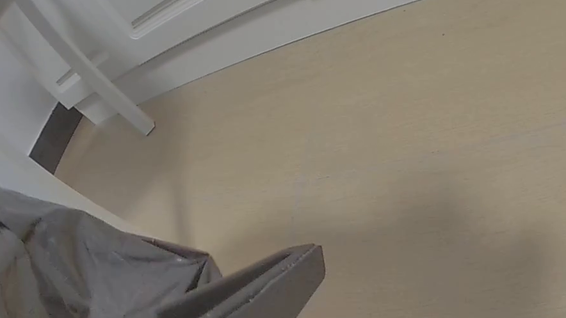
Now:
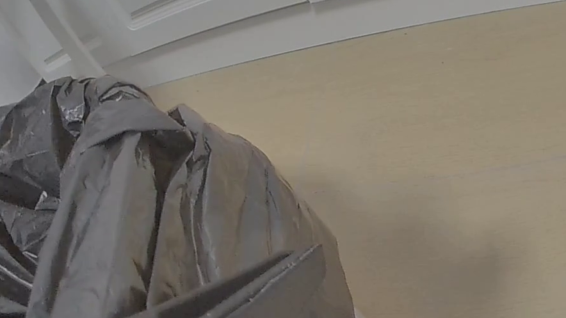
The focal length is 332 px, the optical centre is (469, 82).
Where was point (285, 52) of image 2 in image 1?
[286, 44]
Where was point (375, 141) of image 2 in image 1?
[378, 121]
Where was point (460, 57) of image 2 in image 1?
[461, 28]
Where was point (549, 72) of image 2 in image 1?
[555, 33]
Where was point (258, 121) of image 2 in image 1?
[263, 113]
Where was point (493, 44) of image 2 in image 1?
[495, 10]
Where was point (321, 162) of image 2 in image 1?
[325, 148]
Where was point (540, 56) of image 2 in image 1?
[544, 18]
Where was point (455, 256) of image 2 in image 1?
[465, 233]
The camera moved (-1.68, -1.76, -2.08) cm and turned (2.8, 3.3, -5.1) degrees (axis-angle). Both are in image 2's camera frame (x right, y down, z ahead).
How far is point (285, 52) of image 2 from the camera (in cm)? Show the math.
In image 1: (286, 44)
Lens distortion: too large to triangulate
Depth ≈ 50.7 cm
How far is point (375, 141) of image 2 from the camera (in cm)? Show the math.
In image 1: (378, 121)
Lens distortion: small
Corrected for the turn = (378, 121) rotated by (-2.8, -3.3, 5.1) degrees = (353, 129)
Parallax in x = 353 - 375 = -22 px
Pixels from centre = 353 - 469 = -116 px
Depth = (focal length × move right - pixels from centre × move ahead) / parallax = (332 × (-1.68) - (-116) × (-2.08)) / (-22) = (-557.76 - 241.28) / (-22) = -799.04 / (-22) = 36.3 cm
